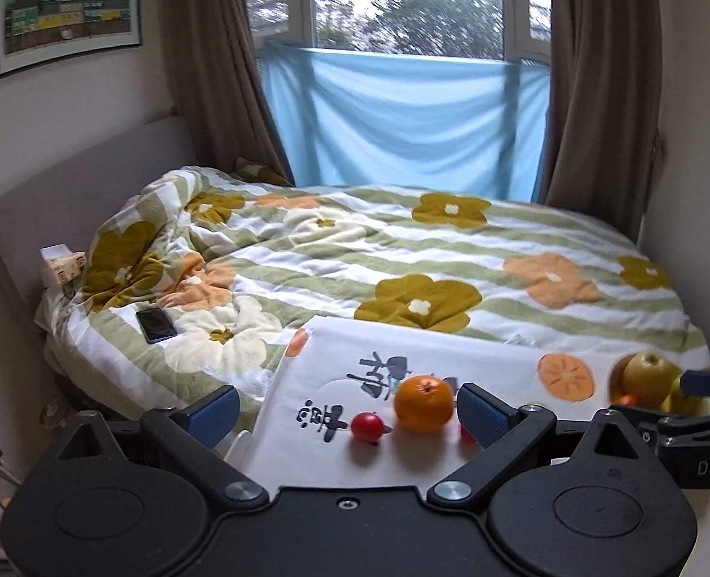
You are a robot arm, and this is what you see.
Which has the larger distance to the camera, the spot at [273, 419] or the spot at [366, 76]?
A) the spot at [273, 419]
B) the spot at [366, 76]
=> B
Figure out whether the spot at [347, 404] or the spot at [406, 217] is nearer the camera.
A) the spot at [347, 404]
B) the spot at [406, 217]
=> A
The spot at [303, 217] and the spot at [492, 133]: how much farther off is the second one?
A) 10 inches
B) 25 inches
C) 16 inches
=> A
